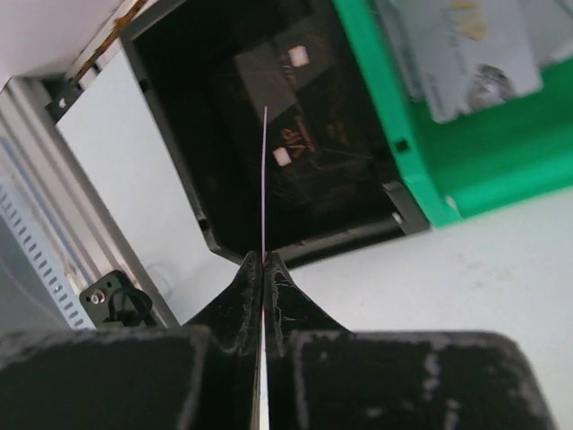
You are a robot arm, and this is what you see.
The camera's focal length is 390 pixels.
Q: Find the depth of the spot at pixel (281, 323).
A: 8.1 cm
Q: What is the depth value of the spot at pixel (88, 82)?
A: 34.9 cm
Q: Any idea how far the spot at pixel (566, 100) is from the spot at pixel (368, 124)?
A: 11.7 cm
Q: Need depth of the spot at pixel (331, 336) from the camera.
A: 3.4 cm
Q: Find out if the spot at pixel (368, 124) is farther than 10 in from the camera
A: no
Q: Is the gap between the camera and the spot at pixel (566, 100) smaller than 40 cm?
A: yes
